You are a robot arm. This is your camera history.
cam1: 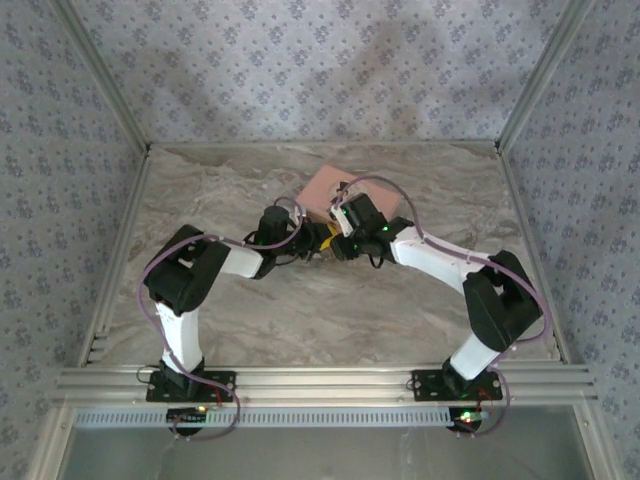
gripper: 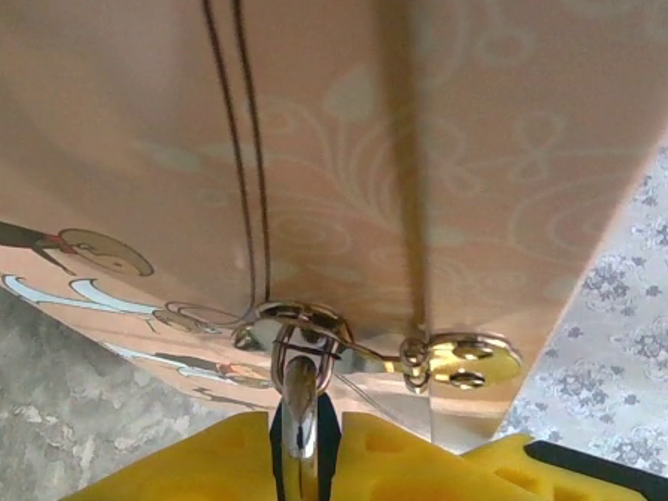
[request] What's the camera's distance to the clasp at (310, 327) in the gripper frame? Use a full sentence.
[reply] The clasp at (310, 327) in the gripper frame sits 3.2 inches from the camera.
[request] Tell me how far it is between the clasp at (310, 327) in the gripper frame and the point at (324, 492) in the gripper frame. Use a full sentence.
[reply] The actual distance between the clasp at (310, 327) in the gripper frame and the point at (324, 492) in the gripper frame is close to 0.8 inches.
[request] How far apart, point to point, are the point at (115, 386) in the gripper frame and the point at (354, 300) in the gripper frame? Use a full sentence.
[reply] Between the point at (115, 386) in the gripper frame and the point at (354, 300) in the gripper frame, the distance is 4.9 inches.
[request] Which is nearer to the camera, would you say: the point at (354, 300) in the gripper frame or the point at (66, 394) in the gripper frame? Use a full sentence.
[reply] Between the point at (66, 394) in the gripper frame and the point at (354, 300) in the gripper frame, the nearer to the camera turns out to be the point at (354, 300) in the gripper frame.
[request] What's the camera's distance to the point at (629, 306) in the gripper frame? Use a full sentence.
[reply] The point at (629, 306) in the gripper frame is at a depth of 24.8 inches.
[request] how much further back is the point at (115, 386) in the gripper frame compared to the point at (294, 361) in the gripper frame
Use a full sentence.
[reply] The front-to-back separation from the point at (294, 361) in the gripper frame back to the point at (115, 386) in the gripper frame is 3.8 inches.
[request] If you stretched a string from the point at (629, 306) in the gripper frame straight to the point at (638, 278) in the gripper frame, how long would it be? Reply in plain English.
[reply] Straight-line distance, the point at (629, 306) in the gripper frame to the point at (638, 278) in the gripper frame: 1.2 inches.
